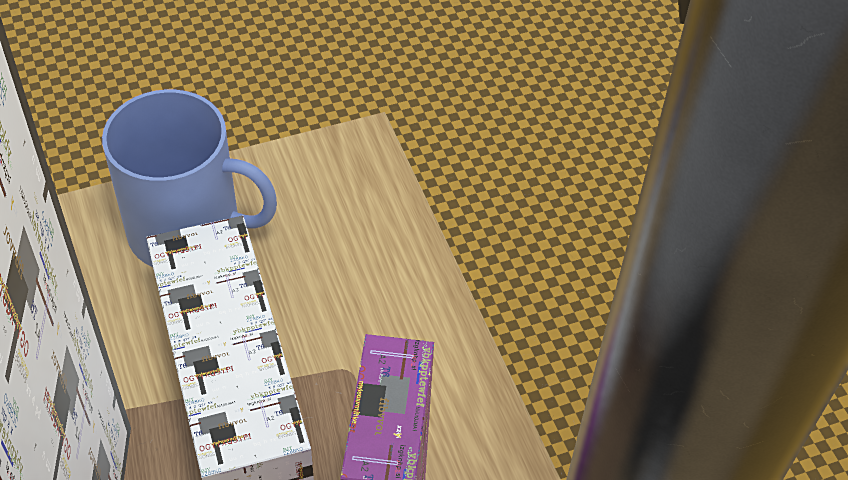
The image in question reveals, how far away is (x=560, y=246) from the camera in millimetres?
2140

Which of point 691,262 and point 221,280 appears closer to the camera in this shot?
point 691,262

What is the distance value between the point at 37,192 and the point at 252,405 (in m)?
0.318

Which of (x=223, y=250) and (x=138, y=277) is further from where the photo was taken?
(x=138, y=277)

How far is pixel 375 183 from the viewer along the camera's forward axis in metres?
1.019

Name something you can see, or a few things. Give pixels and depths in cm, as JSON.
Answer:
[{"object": "box", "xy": [229, 355], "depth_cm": 83.7}]

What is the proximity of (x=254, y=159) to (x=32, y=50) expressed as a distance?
1.505m

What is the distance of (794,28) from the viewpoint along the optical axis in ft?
0.829

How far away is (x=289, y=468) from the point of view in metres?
0.810

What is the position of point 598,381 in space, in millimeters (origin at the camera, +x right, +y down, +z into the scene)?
(59, 48, 429)

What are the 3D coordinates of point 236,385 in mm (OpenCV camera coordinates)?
(-121, 94, 824)

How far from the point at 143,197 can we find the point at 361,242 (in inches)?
6.95

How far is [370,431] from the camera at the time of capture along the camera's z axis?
685 millimetres

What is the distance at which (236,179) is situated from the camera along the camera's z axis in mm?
1017

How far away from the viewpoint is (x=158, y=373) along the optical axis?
907mm

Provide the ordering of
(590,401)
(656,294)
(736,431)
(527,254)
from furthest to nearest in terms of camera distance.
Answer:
(527,254) > (590,401) > (736,431) > (656,294)

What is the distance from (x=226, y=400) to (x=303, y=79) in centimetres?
159.4

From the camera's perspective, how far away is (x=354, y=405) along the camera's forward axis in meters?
0.694
